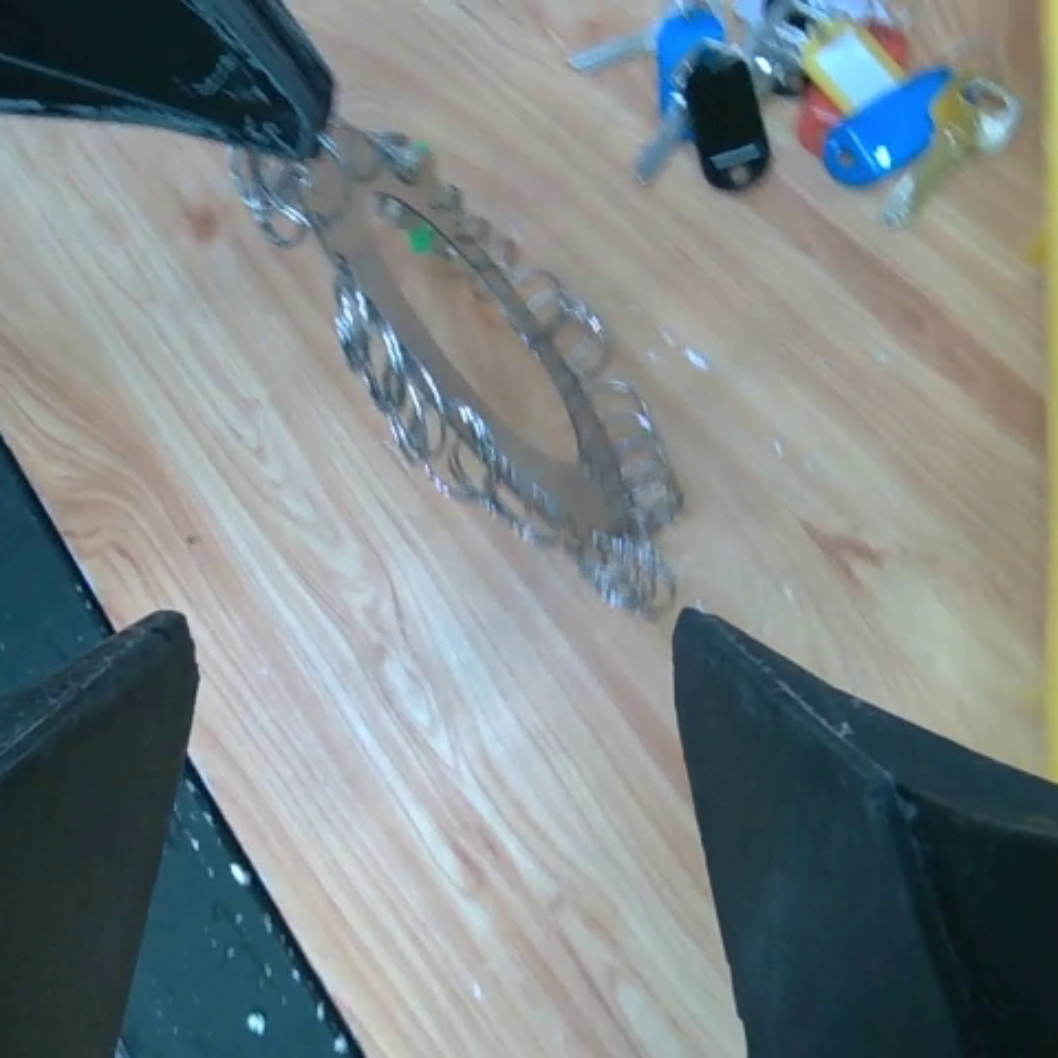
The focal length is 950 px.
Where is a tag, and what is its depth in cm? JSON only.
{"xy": [882, 137], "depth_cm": 29.2}
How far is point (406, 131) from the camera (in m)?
0.353
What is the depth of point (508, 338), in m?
0.320
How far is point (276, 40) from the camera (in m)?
0.161
